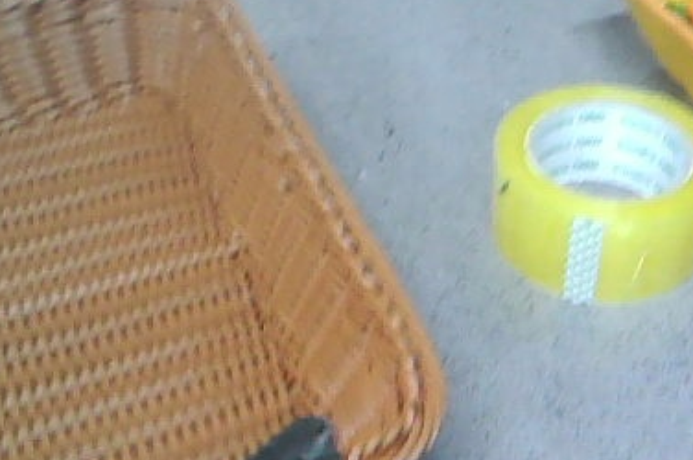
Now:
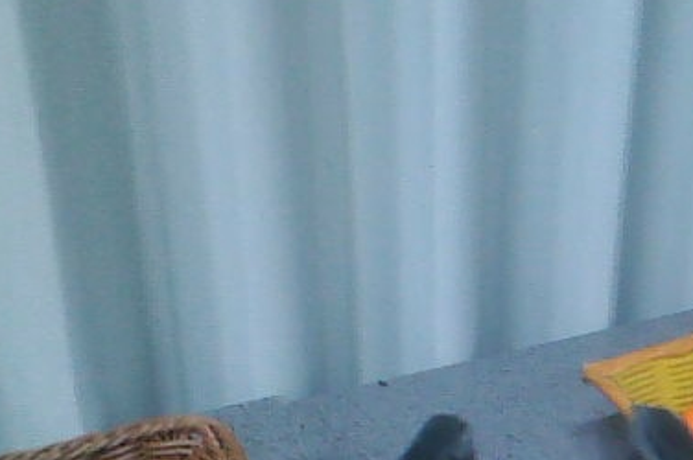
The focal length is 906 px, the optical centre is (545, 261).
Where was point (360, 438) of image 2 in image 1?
[353, 23]
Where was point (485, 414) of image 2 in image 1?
[482, 8]
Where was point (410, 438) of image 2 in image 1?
[405, 26]
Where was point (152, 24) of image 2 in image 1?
out of view
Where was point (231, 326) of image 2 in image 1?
out of view
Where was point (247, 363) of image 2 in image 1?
out of view
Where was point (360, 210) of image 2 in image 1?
out of view
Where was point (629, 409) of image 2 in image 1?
out of view
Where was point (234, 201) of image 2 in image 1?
out of view
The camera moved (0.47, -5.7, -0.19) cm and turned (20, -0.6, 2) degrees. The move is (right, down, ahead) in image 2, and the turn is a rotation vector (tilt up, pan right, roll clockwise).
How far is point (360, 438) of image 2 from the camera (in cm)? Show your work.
Same point in image 1: (353, 23)
Lens distortion: small
Corrected for the turn = (353, 23) rotated by (-20, 0.6, -2) degrees = (366, 351)
Shift in y = 351 - 438 = -87 px
Pixels from centre = 351 - 261 = 90 px
Depth = (focal length * move down - pixels from centre * move ahead) / shift = (906 * (-5.7) - 90 * (-0.19)) / (-87) = (-5164.2 - (-17.1)) / (-87) = -5147.1 / (-87) = 59.2 cm
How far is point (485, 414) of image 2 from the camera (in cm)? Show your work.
Same point in image 1: (482, 8)
Lens distortion: small
Corrected for the turn = (482, 8) rotated by (-20, 0.6, -2) degrees = (491, 333)
Shift in y = 333 - 414 = -81 px
Pixels from centre = 333 - 261 = 72 px
Depth = (focal length * move down - pixels from centre * move ahead) / shift = (906 * (-5.7) - 72 * (-0.19)) / (-81) = (-5164.2 - (-13.68)) / (-81) = -5150.52 / (-81) = 63.6 cm
